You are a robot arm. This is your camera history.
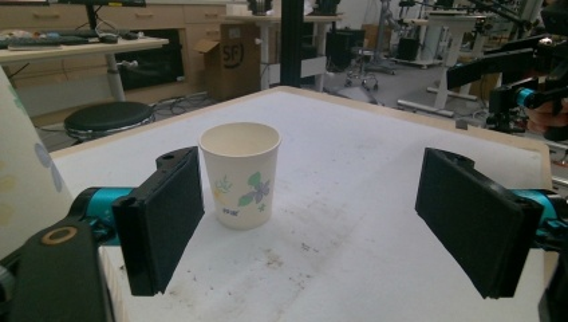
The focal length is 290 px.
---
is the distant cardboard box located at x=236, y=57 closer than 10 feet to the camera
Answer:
yes
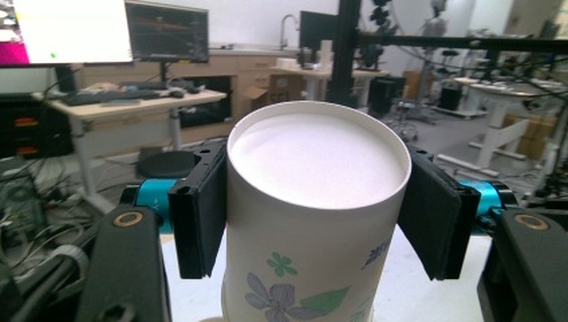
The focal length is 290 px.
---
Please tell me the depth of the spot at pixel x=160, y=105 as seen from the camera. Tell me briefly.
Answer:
Somewhere near 4.6 feet.
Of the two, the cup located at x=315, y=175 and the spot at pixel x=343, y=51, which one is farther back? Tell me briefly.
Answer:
The spot at pixel x=343, y=51.
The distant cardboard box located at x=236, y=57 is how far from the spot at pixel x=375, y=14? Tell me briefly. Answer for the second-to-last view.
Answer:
10.1 feet or so.
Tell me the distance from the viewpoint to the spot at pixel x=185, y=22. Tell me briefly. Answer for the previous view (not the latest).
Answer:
Roughly 8.2 feet.
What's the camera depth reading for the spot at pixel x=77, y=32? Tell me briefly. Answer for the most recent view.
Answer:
Maybe 4.5 feet.
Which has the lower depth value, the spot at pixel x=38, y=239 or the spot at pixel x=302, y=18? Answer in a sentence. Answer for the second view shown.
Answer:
The spot at pixel x=38, y=239 is closer.
